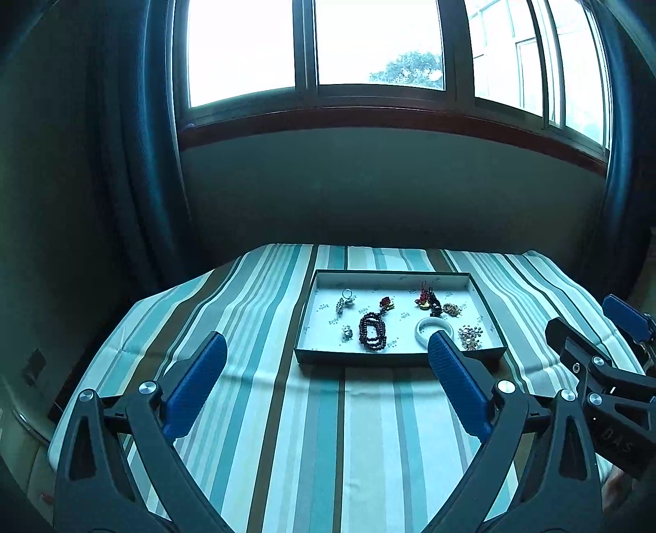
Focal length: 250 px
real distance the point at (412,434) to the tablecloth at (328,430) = 105 mm
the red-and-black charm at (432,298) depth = 452 mm
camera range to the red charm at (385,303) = 451 mm
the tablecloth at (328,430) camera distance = 268 mm
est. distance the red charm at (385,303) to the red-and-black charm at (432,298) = 95 mm
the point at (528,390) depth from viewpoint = 260 mm
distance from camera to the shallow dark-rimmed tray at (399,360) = 332 mm
